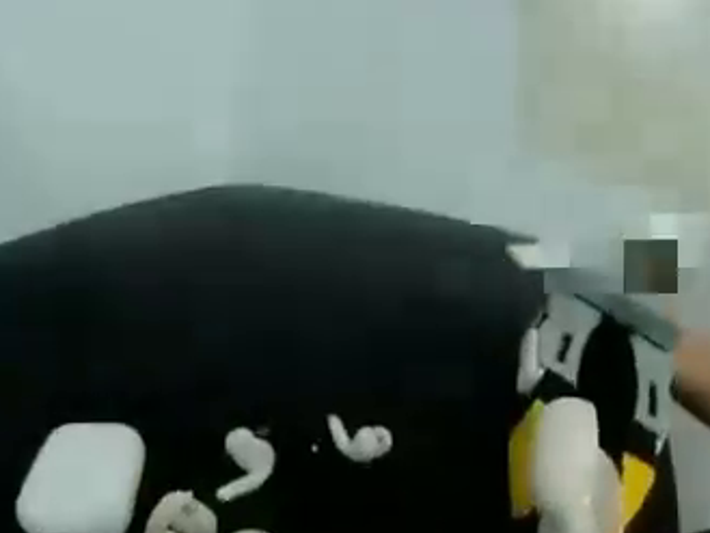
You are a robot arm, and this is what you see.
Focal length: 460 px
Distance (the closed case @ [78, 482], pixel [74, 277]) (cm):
28.3
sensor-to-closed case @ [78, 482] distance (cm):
12.3
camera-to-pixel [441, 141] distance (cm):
72.7
